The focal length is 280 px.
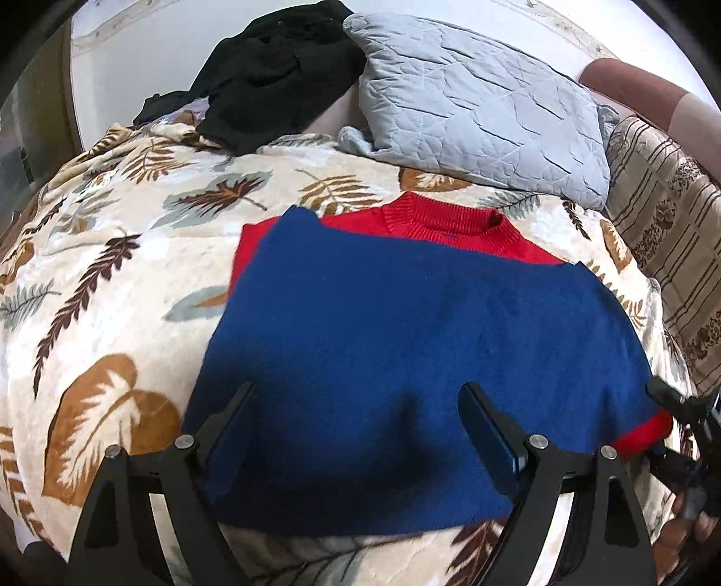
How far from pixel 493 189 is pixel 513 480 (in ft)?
1.447

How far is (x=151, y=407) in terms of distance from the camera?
0.439ft

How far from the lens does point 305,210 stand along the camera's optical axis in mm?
242

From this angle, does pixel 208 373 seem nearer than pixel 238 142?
Yes

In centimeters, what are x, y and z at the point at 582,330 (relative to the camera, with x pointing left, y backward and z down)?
(-20.5, -19.2, 1.9)

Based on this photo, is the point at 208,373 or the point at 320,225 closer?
the point at 208,373

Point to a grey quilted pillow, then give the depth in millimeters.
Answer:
(487,104), 320 millimeters

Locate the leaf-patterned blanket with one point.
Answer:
(113, 280)

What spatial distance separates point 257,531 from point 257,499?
24 mm

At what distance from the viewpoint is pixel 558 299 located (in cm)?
21.3

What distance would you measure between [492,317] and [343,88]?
19.05 inches

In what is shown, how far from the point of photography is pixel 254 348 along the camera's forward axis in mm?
153

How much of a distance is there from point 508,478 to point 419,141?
0.394m

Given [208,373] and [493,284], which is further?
[493,284]

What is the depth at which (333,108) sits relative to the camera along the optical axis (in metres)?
0.422

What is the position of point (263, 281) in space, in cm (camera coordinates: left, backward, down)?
(6.6, -18.2, -1.9)

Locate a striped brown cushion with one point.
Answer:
(667, 253)

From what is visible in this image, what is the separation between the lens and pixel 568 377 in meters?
0.163

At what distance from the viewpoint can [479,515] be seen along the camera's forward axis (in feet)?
0.376

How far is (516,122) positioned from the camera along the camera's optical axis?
32.9 centimetres
